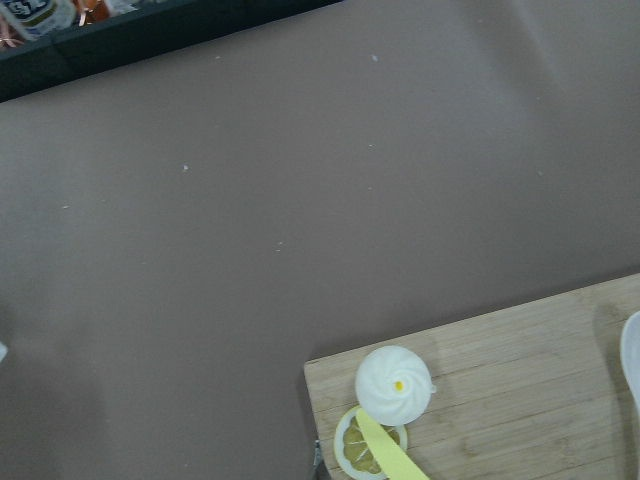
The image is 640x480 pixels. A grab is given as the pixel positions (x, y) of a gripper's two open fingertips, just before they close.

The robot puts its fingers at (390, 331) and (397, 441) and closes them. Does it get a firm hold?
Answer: Yes

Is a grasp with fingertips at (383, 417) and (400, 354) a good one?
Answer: No

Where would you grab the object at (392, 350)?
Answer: [[379, 437], [403, 335]]

